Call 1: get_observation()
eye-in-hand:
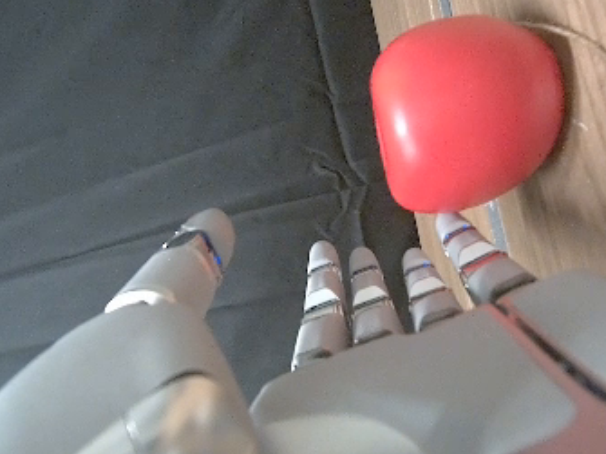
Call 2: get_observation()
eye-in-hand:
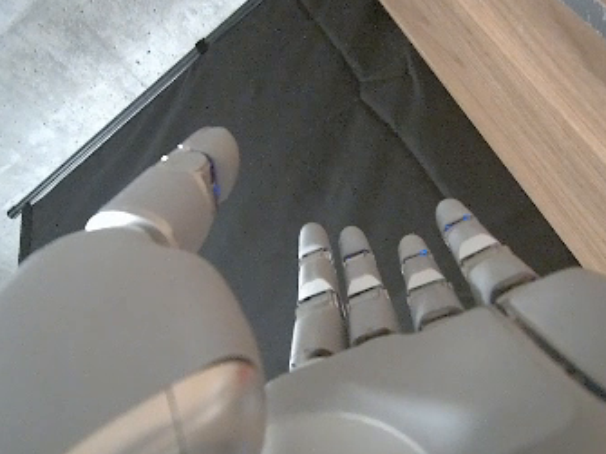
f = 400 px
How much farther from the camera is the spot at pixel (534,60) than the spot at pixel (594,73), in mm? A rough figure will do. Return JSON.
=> {"estimate_mm": 60}
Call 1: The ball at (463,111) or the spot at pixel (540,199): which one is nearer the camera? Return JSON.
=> {"estimate": "ball at (463,111)"}
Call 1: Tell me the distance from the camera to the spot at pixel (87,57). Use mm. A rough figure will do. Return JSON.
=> {"estimate_mm": 617}
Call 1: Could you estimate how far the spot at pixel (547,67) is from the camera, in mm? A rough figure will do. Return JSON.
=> {"estimate_mm": 146}
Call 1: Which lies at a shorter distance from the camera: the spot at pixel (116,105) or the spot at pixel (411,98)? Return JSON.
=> {"estimate": "spot at pixel (411,98)"}
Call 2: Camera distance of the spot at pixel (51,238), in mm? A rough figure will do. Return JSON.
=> {"estimate_mm": 868}
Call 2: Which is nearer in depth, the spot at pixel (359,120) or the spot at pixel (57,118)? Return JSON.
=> {"estimate": "spot at pixel (359,120)"}
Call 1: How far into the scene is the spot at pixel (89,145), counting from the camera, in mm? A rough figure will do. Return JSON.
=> {"estimate_mm": 584}
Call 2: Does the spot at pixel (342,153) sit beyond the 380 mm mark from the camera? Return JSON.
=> {"estimate": true}
